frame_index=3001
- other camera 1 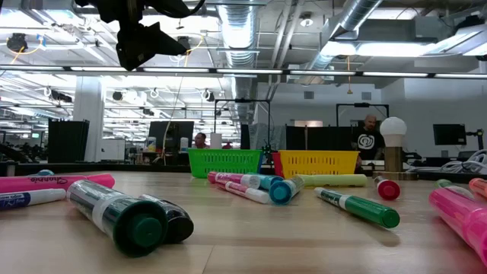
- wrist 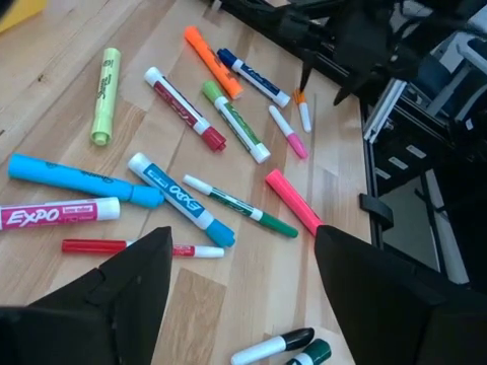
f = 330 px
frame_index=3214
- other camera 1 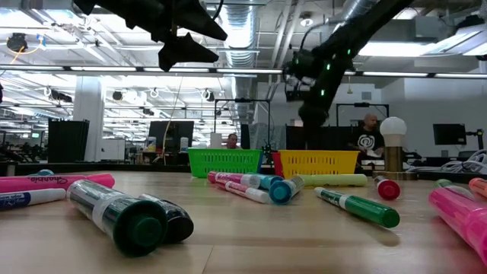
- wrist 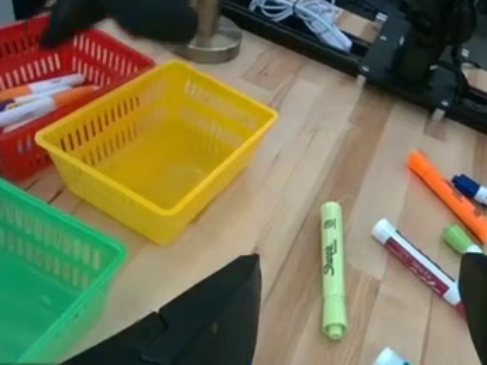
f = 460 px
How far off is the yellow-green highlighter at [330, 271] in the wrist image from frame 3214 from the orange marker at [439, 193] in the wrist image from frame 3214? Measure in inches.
The real-world distance between the orange marker at [439, 193] in the wrist image from frame 3214 and the yellow-green highlighter at [330, 271] in the wrist image from frame 3214 is approximately 6.8 inches.
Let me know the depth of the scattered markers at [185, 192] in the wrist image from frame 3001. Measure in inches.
The z-distance from the camera to the scattered markers at [185, 192] in the wrist image from frame 3001 is 11.8 inches.
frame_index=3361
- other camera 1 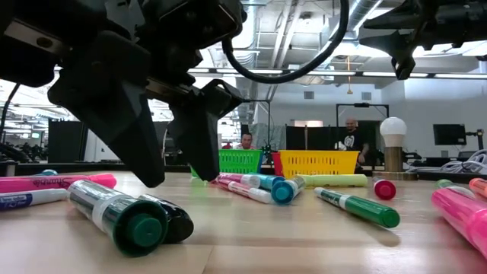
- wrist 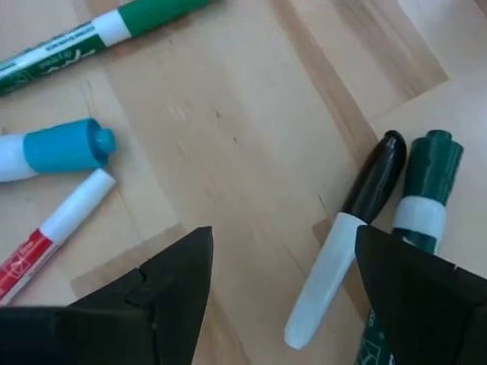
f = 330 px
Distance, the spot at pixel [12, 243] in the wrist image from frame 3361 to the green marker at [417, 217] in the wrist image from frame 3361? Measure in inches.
The spot at pixel [12, 243] in the wrist image from frame 3361 and the green marker at [417, 217] in the wrist image from frame 3361 are 5.9 inches apart.
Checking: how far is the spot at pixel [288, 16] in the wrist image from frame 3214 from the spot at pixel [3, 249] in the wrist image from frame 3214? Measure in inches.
A string stretched from the spot at pixel [288, 16] in the wrist image from frame 3214 to the spot at pixel [3, 249] in the wrist image from frame 3214 would measure 18.0 inches.
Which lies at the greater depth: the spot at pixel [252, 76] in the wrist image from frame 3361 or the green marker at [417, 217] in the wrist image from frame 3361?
Of the two, the spot at pixel [252, 76] in the wrist image from frame 3361 and the green marker at [417, 217] in the wrist image from frame 3361, the farther is the spot at pixel [252, 76] in the wrist image from frame 3361.
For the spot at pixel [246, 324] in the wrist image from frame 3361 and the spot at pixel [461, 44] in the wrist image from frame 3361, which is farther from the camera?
Given the spot at pixel [246, 324] in the wrist image from frame 3361 and the spot at pixel [461, 44] in the wrist image from frame 3361, the farther one from the lens is the spot at pixel [461, 44] in the wrist image from frame 3361.
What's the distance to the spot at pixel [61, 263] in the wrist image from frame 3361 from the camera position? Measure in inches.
The distance from the camera to the spot at pixel [61, 263] in the wrist image from frame 3361 is 4.9 inches.
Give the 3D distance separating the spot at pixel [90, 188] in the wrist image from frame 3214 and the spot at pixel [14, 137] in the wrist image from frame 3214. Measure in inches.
The direct distance between the spot at pixel [90, 188] in the wrist image from frame 3214 and the spot at pixel [14, 137] in the wrist image from frame 3214 works out to 2.4 inches.
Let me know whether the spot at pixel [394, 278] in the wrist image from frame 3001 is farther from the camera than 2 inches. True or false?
True.
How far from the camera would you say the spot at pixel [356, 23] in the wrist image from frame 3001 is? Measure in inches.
Along the camera's viewing axis, the spot at pixel [356, 23] in the wrist image from frame 3001 is 15.0 inches out.
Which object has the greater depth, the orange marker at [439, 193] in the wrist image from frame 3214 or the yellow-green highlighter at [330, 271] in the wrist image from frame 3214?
Depth comparison of the orange marker at [439, 193] in the wrist image from frame 3214 and the yellow-green highlighter at [330, 271] in the wrist image from frame 3214: the farther is the orange marker.
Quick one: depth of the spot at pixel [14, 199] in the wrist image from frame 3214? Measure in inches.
Measured from the camera, the spot at pixel [14, 199] in the wrist image from frame 3214 is 11.7 inches away.
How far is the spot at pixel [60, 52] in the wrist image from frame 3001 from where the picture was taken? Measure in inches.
Judging by eye, the spot at pixel [60, 52] in the wrist image from frame 3001 is 12.9 inches from the camera.
